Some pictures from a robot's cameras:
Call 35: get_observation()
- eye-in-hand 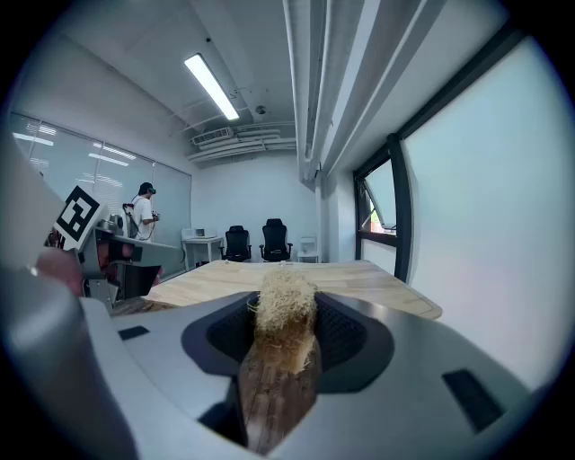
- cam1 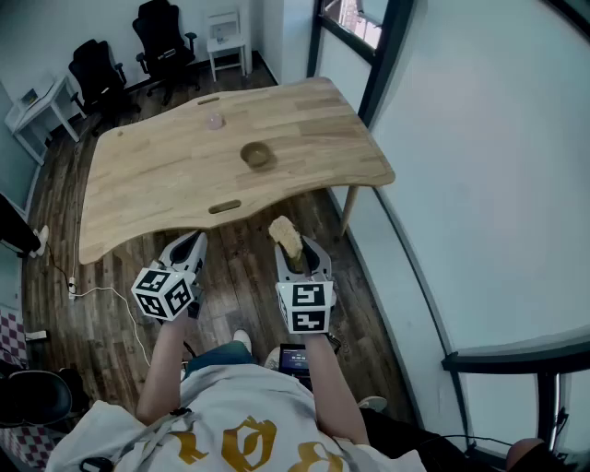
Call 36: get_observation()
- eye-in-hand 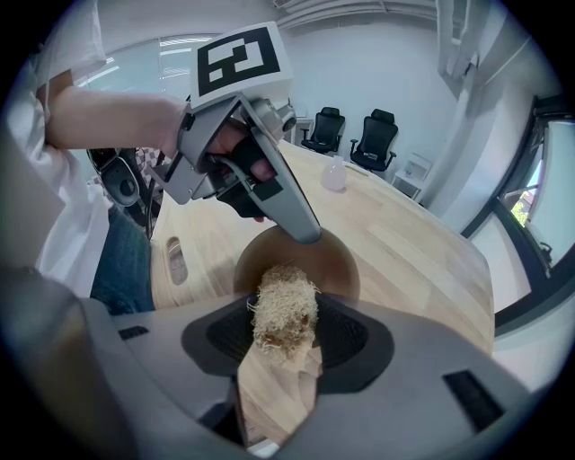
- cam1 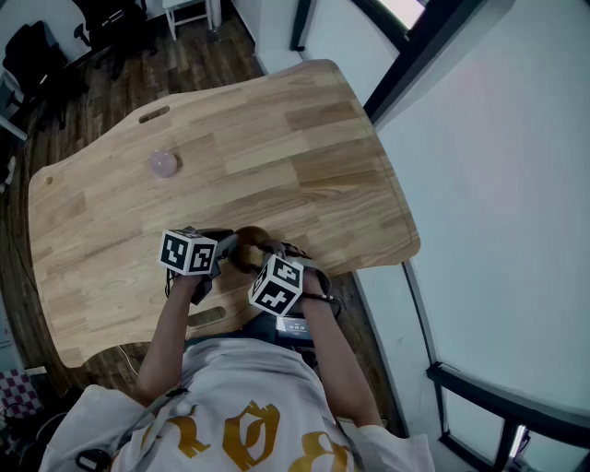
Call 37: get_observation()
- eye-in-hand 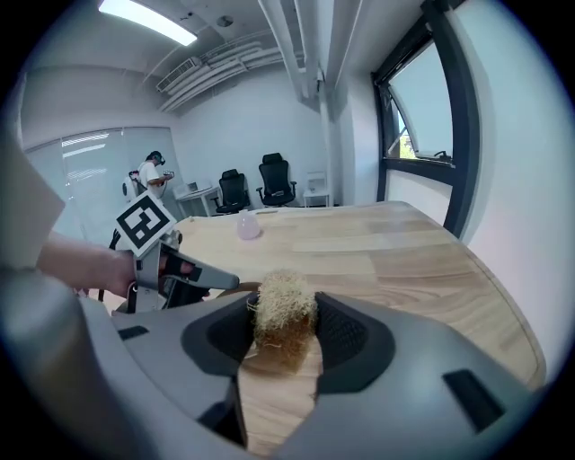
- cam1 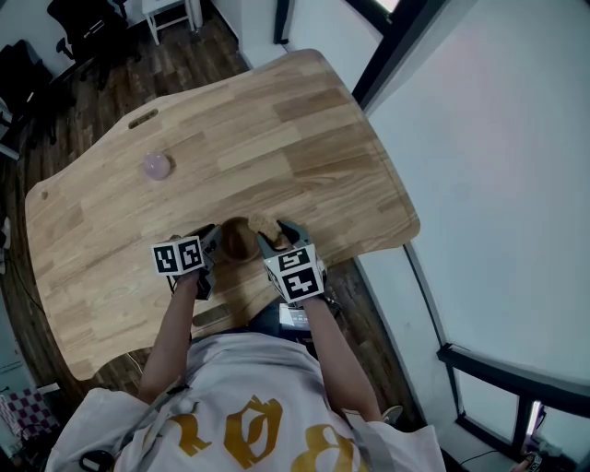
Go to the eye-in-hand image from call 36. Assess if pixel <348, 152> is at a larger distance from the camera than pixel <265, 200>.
Yes
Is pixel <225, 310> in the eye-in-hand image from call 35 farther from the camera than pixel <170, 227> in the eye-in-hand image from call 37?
No
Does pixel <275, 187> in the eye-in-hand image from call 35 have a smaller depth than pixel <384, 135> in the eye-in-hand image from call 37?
No
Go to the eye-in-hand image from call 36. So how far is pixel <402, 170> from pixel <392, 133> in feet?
1.8 feet
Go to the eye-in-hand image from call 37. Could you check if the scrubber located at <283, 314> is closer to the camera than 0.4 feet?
Yes
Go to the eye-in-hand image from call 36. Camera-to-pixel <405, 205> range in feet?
1.2 feet
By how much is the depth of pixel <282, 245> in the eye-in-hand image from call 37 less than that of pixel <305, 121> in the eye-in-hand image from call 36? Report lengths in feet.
5.8 feet
